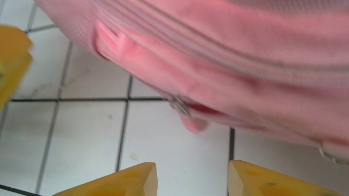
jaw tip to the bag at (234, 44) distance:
6 centimetres
